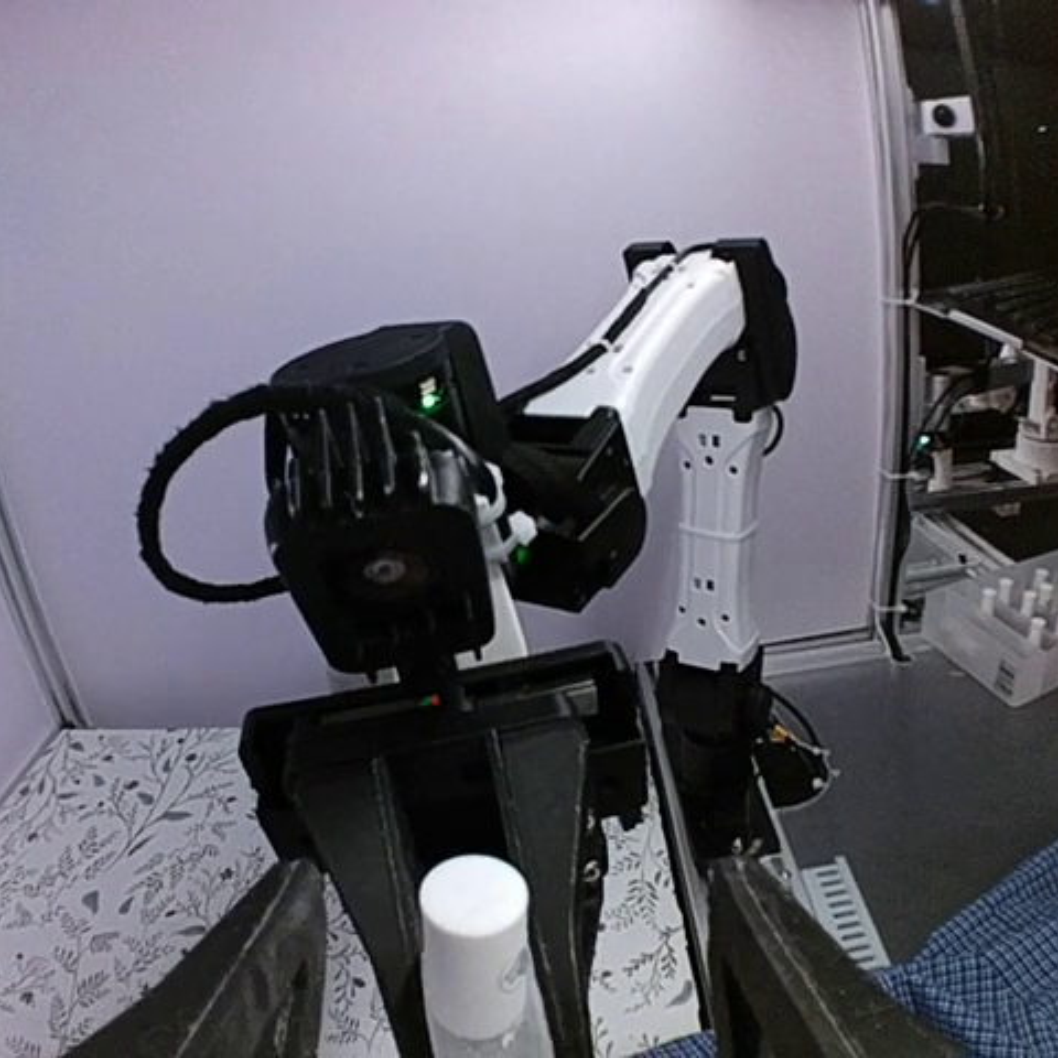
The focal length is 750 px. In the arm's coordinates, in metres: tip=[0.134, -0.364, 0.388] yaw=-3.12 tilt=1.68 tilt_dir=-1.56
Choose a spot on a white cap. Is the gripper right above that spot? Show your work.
White cap: at (472, 898)
Going straight down, the gripper lands at: (518, 915)
Error right in the image ≈ -0.006 m
Error up in the image ≈ 0.001 m
Image right, in the arm's axes = (cos(yaw), sin(yaw)) = (cos(-3.12), sin(-3.12)) = (-1.000, -0.022)
Image up, in the arm's axes = (-sin(yaw), cos(yaw)) = (0.022, -1.000)
Move = error right × image right + error up × image up = -0.006 × (-1.000, -0.022) + 0.001 × (0.022, -1.000) = (0.006, -0.001) m
Target = tip + move = (0.134, -0.364) + (0.006, -0.001) = (0.140, -0.365) m
Distance to move = √(0.006² + (-0.001)²) = 0.006 m
Lined up (within 0.02 m)? 0.006 < 0.02, so yes
